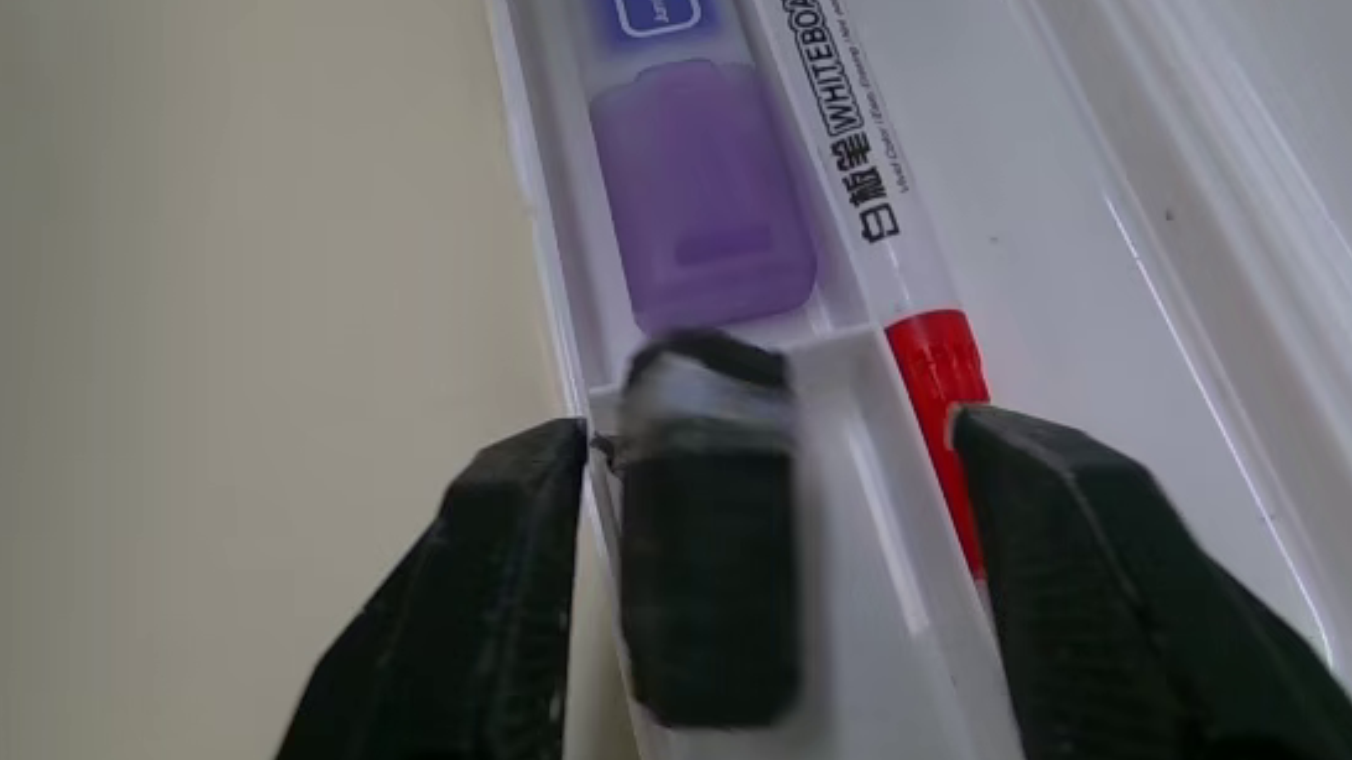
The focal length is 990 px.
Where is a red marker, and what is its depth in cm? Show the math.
Location: (853, 142)
Opposite edges: (832, 207), (910, 176)
Apparent size = √((910 - 832)² + (207 - 176)²) = 84 px
True size ≈ 1.2 cm
Distance from the camera = focal length × true size / apparent size = 990 × 1.2 / 84 = 14.1 cm
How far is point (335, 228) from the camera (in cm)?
15.7
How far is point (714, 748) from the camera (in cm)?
11.3
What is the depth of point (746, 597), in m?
0.10
